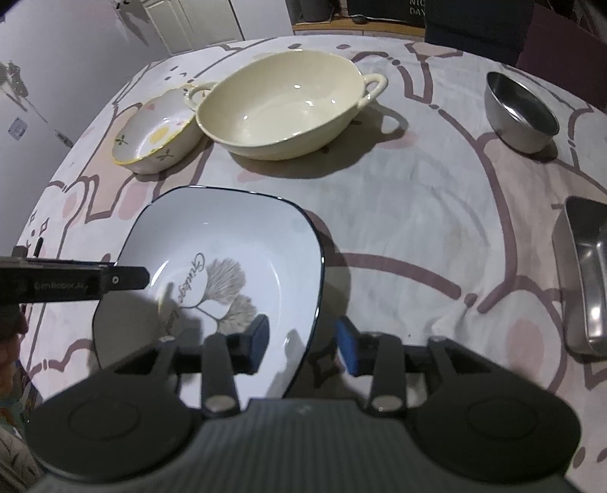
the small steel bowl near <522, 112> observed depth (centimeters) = 23.9
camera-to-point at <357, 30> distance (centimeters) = 144.2
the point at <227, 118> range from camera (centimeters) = 29.6
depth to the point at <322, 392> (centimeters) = 18.4
